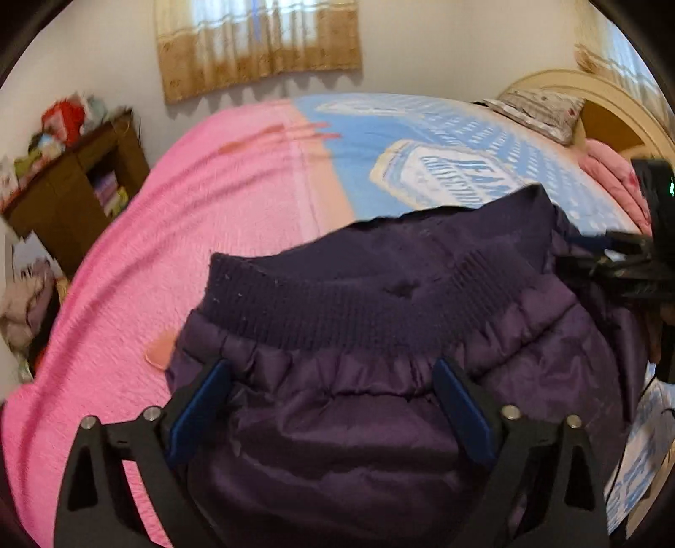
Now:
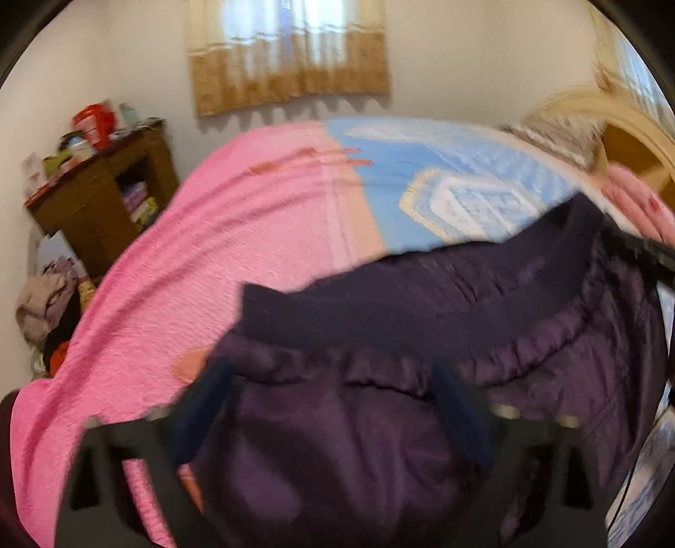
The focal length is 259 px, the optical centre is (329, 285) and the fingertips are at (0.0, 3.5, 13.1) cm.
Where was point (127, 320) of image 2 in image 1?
[100, 312]
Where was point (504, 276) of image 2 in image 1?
[483, 243]
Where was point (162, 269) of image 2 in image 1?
[132, 256]
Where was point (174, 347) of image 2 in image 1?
[146, 333]
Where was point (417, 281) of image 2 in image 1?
[387, 249]
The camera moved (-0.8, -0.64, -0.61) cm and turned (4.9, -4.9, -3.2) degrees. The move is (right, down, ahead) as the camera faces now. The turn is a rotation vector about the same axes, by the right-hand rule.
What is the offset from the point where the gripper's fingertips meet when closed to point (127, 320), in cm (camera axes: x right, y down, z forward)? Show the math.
Match in image 1: (100, 312)
Lens distortion: too large to triangulate
Depth ~ 22.1 cm
Right of the camera ~ -22.5 cm
Down from the camera ~ 3.9 cm
Offset = (right, down, depth) - fingertips = (-22.5, 3.9, 22.1) - (0.0, 3.5, 13.1) = (-22.5, 0.4, 9.0) cm
Between the fingers? no
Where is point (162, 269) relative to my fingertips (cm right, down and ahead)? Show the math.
Match in image 1: (132, 256)
Lens distortion: too large to triangulate
Depth ~ 28.2 cm
Right of the camera ~ -21.4 cm
Down from the camera ~ -2.0 cm
Offset = (right, down, depth) - fingertips = (-21.4, -2.0, 28.2) - (0.0, 3.5, 13.1) = (-21.4, -5.5, 15.1) cm
Between the fingers? no
